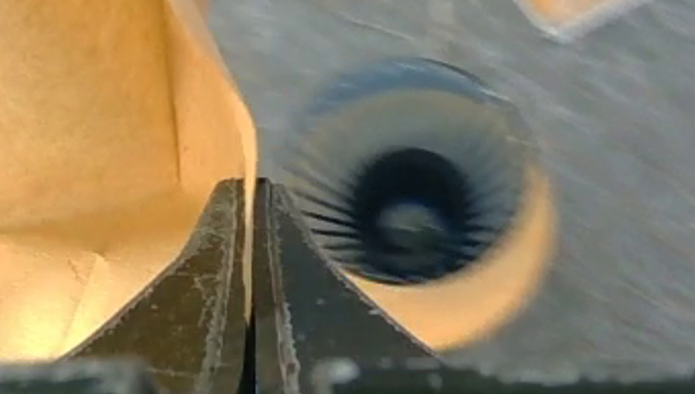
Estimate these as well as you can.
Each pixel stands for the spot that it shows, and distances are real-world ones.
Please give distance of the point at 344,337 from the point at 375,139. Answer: 0.307 metres.
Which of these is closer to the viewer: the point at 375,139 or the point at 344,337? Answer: The point at 344,337.
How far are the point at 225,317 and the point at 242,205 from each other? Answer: 0.041 metres.
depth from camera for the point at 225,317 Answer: 0.091 metres.
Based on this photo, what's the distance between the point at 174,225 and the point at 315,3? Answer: 0.479 metres.
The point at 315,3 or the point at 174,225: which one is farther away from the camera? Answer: The point at 315,3.
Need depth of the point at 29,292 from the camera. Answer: 0.139 metres.
